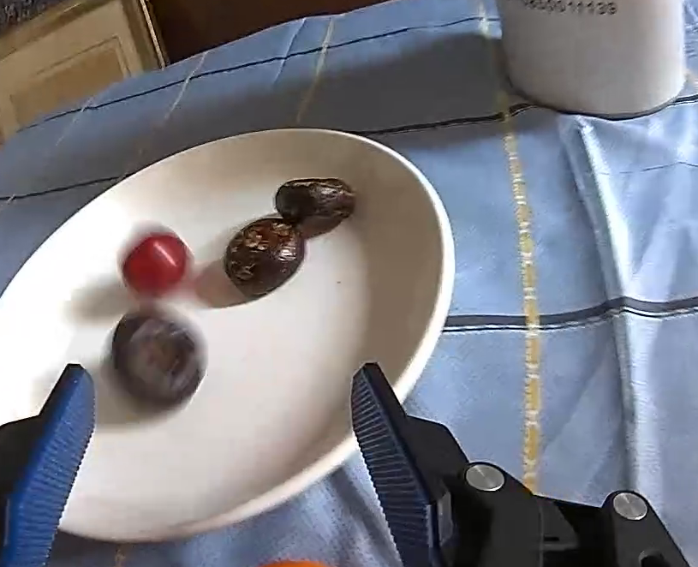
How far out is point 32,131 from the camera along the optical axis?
1.885ft

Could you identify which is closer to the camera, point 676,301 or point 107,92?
point 676,301

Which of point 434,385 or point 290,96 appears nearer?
point 434,385

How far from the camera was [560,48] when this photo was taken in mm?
282

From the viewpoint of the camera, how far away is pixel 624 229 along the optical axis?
0.235 m

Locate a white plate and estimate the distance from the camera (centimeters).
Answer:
(294,399), 21.8 centimeters

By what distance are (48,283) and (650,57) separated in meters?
0.403

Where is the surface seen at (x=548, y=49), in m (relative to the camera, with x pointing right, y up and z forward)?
(0.131, 0.139, 0.290)

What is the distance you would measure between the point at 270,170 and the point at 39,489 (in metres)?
0.266

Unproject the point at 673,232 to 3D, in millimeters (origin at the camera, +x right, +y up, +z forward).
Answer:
(165, 21, 227)

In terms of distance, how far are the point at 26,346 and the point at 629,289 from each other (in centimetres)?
31.7

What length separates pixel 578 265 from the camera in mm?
232

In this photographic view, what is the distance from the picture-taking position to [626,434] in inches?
6.85

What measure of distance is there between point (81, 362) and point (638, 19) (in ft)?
1.229

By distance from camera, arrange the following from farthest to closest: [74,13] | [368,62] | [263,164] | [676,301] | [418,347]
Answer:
[74,13] → [368,62] → [263,164] → [676,301] → [418,347]

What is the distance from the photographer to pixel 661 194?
244 millimetres

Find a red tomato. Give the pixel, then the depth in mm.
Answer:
(156, 261), 262 mm

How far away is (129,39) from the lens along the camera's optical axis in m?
1.033

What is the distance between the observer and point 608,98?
28.8 centimetres
